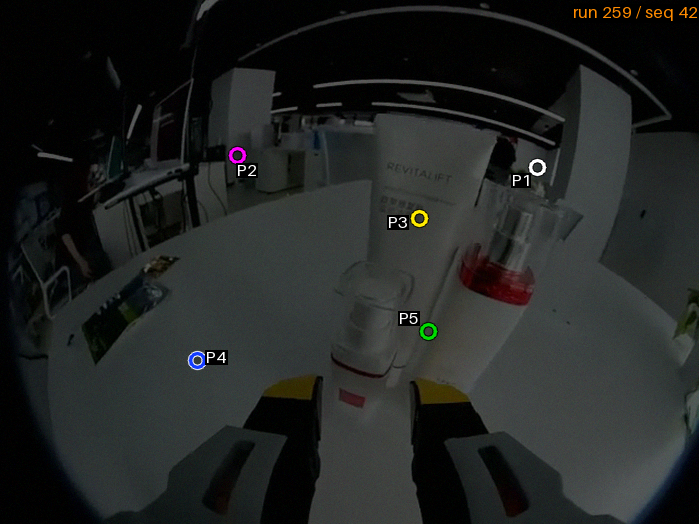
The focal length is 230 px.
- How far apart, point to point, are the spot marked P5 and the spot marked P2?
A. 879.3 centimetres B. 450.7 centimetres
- B
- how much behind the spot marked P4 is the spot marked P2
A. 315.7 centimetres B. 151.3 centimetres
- A
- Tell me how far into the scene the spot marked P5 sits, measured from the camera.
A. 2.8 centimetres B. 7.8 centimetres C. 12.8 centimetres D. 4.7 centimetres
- C
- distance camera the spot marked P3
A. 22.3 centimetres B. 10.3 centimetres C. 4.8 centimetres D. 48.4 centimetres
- B
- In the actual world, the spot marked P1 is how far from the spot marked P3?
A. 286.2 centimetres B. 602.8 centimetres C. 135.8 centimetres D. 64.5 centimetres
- B
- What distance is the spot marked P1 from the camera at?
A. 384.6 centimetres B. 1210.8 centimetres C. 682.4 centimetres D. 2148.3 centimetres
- A
